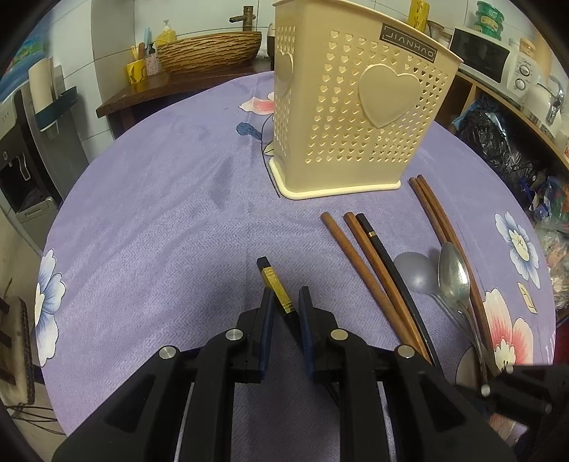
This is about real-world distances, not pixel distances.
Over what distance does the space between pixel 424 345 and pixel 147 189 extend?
0.26 metres

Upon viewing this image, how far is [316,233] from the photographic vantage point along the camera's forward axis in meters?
0.16

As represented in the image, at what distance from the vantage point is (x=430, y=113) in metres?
0.13

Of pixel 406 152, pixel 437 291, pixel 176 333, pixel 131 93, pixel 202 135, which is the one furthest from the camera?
pixel 131 93

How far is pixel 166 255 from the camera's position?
5.39 inches

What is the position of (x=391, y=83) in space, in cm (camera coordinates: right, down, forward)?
(7.0, -10.2, 10.4)

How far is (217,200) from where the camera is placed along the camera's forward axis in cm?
17.0

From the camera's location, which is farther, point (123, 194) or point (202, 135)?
point (202, 135)

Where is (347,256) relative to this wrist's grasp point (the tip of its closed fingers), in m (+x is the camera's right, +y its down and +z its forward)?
(0.045, -0.022, 0.019)

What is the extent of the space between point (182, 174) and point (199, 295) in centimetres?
12.4

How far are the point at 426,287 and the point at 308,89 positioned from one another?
159 millimetres

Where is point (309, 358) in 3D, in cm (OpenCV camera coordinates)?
(0.8, 4.1, 6.7)

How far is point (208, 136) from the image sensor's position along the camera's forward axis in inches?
9.01

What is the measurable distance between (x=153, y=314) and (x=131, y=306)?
19 mm

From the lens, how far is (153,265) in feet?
0.43

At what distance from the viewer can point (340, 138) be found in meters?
0.14

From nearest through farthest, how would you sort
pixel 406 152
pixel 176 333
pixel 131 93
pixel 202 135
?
1. pixel 176 333
2. pixel 406 152
3. pixel 202 135
4. pixel 131 93

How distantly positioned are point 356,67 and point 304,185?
102 mm

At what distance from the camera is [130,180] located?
180mm

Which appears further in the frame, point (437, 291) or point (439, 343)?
point (437, 291)

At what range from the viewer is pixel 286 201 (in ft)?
0.58

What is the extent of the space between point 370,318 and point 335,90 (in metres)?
0.14

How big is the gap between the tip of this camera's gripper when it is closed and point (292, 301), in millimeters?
6

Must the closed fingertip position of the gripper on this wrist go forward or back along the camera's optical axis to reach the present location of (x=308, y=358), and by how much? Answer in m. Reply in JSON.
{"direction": "back", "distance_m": 0.063}

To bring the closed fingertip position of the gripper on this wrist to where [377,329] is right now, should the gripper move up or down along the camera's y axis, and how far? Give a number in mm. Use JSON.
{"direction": "down", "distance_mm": 23}

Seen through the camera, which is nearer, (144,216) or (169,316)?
(169,316)

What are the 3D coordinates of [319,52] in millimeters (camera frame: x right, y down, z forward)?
(18, -99, 84)
